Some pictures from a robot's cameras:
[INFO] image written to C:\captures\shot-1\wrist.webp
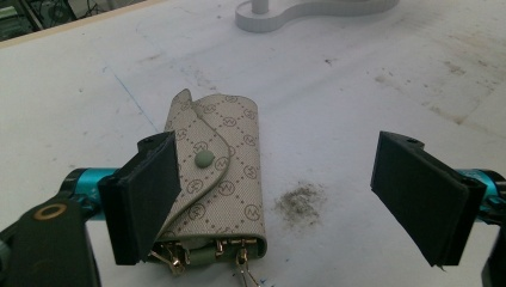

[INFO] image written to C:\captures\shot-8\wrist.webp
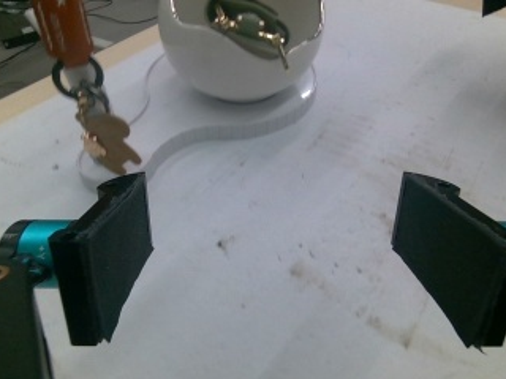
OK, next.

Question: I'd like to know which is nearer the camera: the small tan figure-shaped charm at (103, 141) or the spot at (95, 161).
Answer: The small tan figure-shaped charm at (103, 141).

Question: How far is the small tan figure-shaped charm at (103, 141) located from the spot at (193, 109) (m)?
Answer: 0.100 meters.

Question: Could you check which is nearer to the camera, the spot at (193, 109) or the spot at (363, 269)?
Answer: The spot at (363, 269).

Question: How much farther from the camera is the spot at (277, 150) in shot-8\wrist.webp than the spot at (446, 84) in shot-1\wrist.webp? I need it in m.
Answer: 0.060 meters.

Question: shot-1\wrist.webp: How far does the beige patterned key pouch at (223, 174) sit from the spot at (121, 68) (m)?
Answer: 0.187 meters.

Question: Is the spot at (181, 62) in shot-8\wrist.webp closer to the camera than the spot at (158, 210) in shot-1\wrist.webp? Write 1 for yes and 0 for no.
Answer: 0

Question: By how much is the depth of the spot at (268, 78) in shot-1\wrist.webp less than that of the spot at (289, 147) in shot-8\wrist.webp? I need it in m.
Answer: 0.053 meters.

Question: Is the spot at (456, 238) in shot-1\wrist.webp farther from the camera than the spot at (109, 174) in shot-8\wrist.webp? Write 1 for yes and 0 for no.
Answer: 0

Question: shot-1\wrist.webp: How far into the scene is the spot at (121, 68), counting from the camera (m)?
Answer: 0.252 meters.

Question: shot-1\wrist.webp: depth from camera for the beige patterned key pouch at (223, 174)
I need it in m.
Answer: 0.133 meters.

